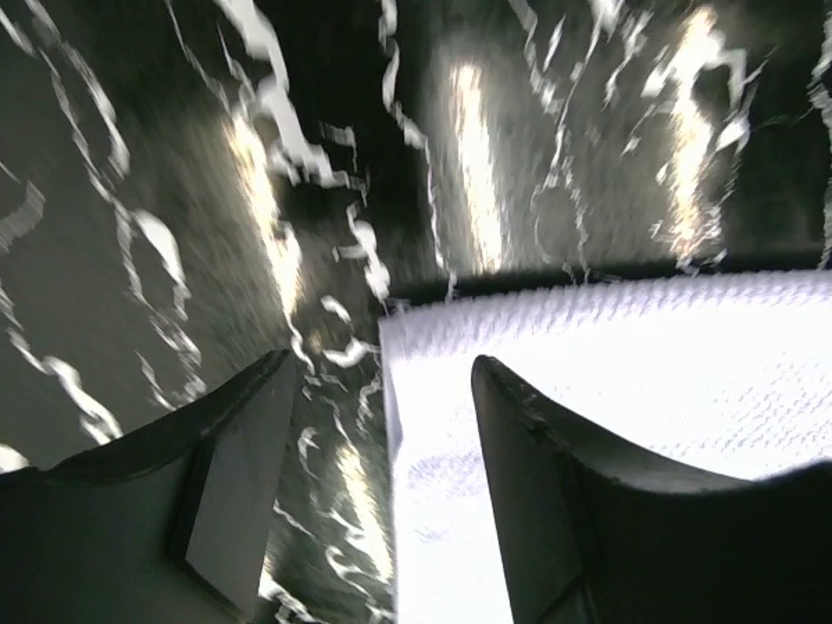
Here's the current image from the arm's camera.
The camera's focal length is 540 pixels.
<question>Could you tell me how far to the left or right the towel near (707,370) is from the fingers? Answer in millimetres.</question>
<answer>right: 131 millimeters</answer>
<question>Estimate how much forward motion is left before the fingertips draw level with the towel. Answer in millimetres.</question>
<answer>38 millimeters</answer>
